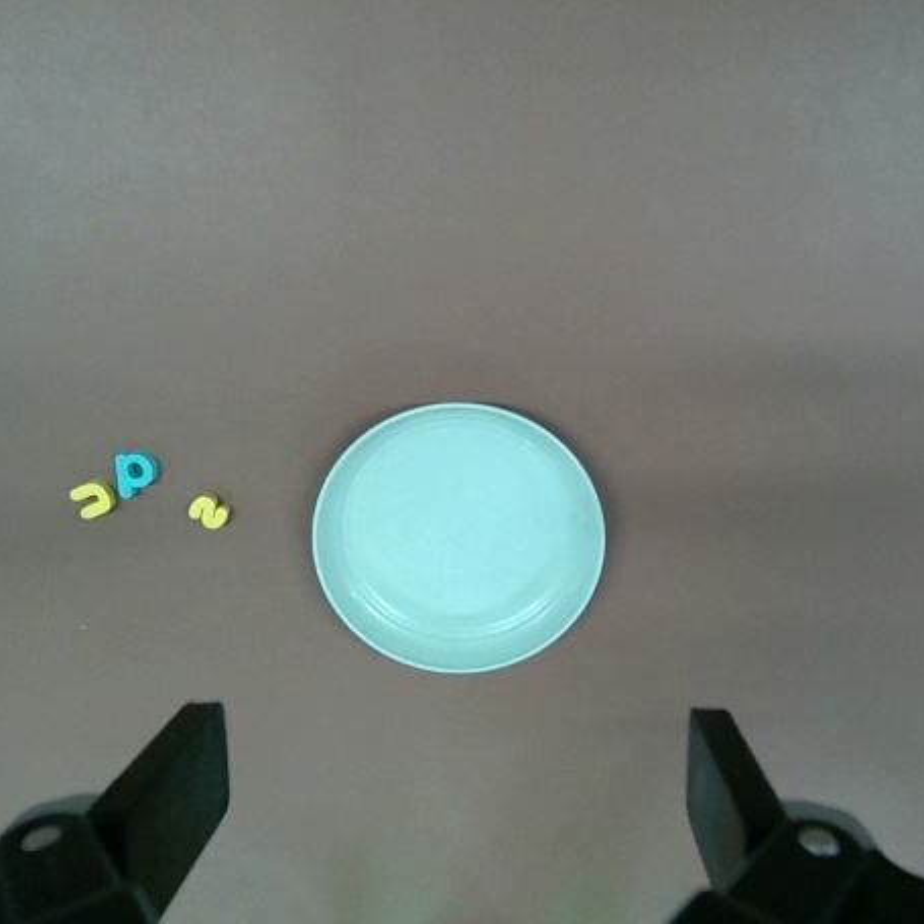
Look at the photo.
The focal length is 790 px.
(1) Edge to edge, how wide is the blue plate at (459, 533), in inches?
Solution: 7.8in
